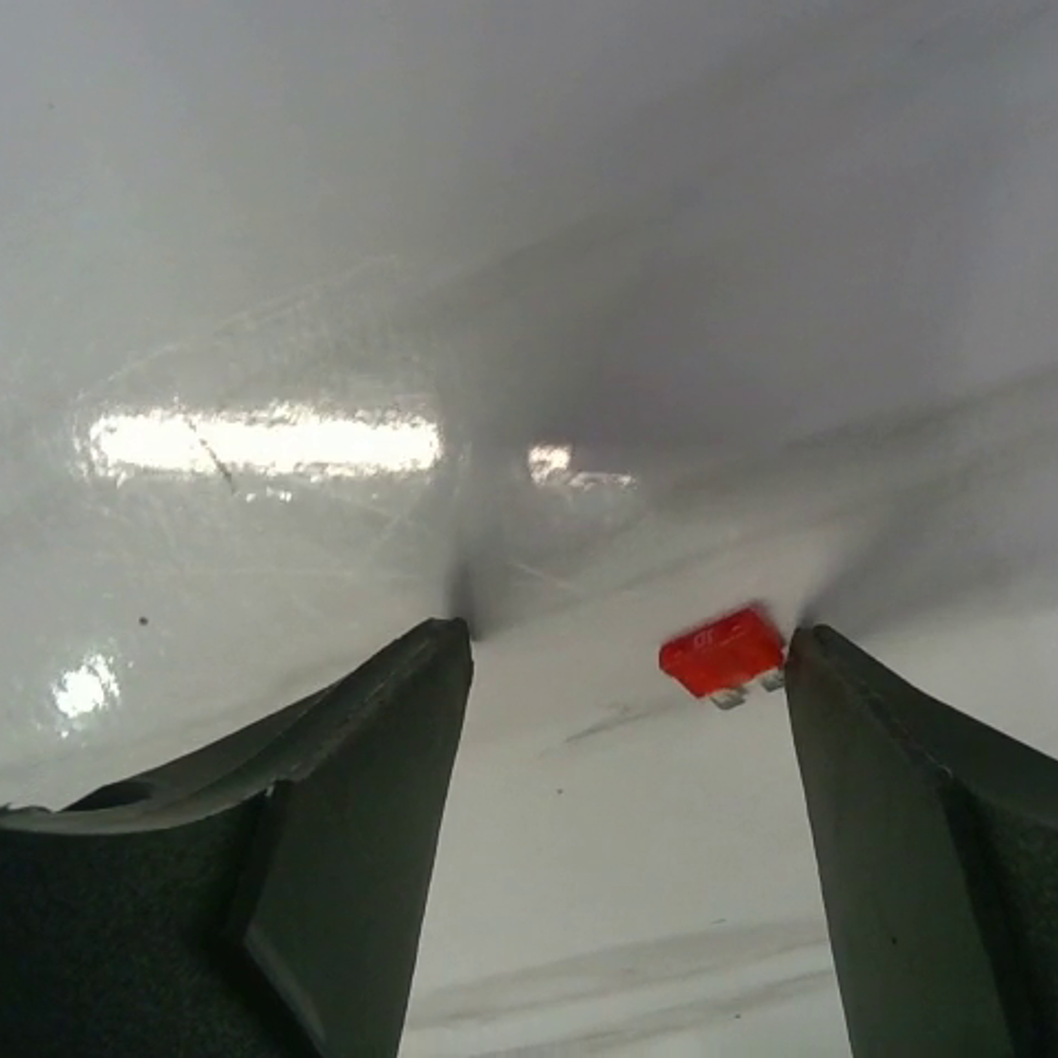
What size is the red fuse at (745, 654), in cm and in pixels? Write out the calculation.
Physical size ≈ 2.0 cm
Opposite edges: (680, 681), (782, 639)
Size in pixels = sqrt((782 - 680)^2 + (681 - 639)^2) = 110 px
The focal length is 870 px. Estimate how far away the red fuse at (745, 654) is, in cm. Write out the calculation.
Distance from the camera = focal length * physical size / size in pixels = 870 * 2.0 / 110 = 15.8 cm
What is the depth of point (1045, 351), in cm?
11.6
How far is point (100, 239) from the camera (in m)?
0.11
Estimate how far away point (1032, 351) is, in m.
0.12
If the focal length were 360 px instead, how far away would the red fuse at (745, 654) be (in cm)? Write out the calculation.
Distance from the camera = focal length * physical size / size in pixels = 360 * 2.0 / 110 = 6.5 cm
